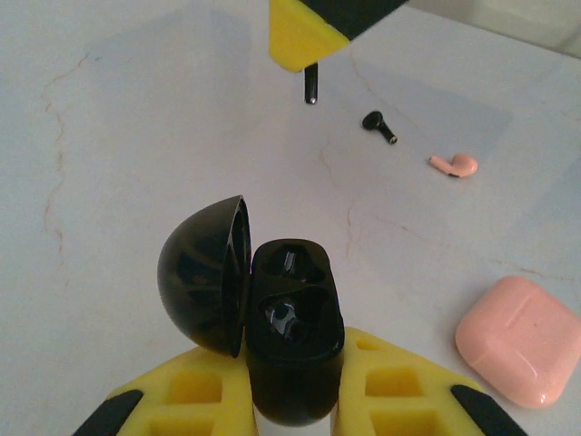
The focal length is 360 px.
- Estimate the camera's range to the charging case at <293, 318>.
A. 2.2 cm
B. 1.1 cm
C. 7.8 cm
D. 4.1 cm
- C. 7.8 cm
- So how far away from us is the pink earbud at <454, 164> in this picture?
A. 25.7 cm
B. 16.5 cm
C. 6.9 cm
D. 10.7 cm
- A. 25.7 cm
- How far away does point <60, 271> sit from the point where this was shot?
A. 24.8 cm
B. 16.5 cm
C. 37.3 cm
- B. 16.5 cm
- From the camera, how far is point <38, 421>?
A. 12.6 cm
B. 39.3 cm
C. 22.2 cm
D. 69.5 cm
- A. 12.6 cm
